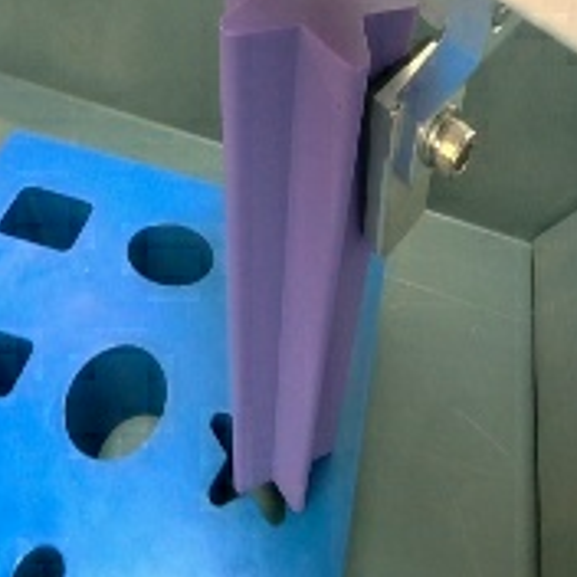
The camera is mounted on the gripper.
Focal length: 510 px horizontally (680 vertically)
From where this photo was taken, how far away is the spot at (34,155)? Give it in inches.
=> Roughly 12.0 inches from the viewpoint.
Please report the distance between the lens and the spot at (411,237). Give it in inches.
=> The depth is 13.7 inches.
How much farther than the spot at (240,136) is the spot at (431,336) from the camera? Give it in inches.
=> I'd say 7.4 inches.
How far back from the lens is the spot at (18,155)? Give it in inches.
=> 11.9 inches from the camera.
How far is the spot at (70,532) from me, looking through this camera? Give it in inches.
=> Approximately 7.9 inches.
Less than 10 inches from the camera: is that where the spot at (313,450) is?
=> Yes.
